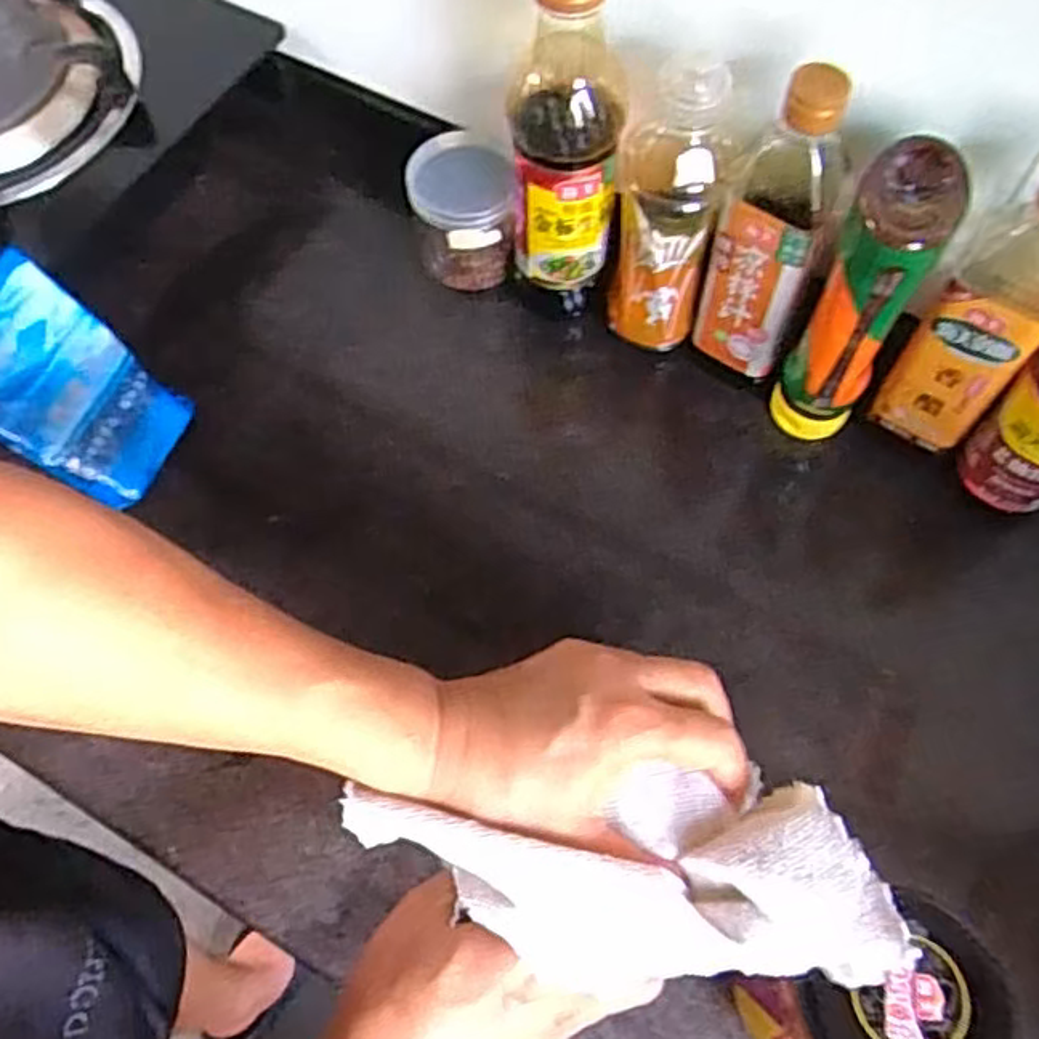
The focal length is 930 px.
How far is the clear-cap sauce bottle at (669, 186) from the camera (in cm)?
60.5
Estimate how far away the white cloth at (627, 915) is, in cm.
38.0
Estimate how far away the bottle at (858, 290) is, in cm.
56.9
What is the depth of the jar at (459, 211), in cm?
70.7
